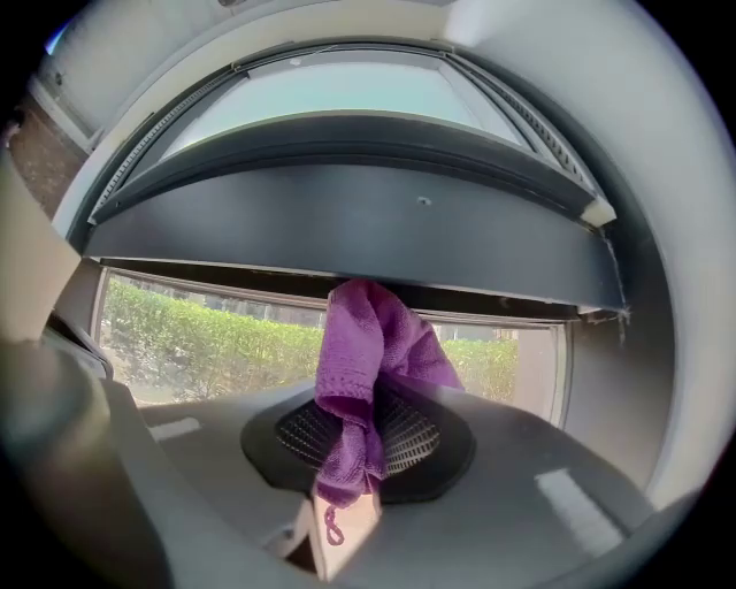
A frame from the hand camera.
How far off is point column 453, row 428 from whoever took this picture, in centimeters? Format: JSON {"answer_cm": 4.9}
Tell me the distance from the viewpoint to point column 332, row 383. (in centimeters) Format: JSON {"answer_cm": 7.1}
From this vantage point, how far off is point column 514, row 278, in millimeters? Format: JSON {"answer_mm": 74}
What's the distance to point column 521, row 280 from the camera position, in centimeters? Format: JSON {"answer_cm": 7.3}
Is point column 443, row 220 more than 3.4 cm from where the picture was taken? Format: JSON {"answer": true}
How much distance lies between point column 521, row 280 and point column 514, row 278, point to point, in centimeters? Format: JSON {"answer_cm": 0.5}
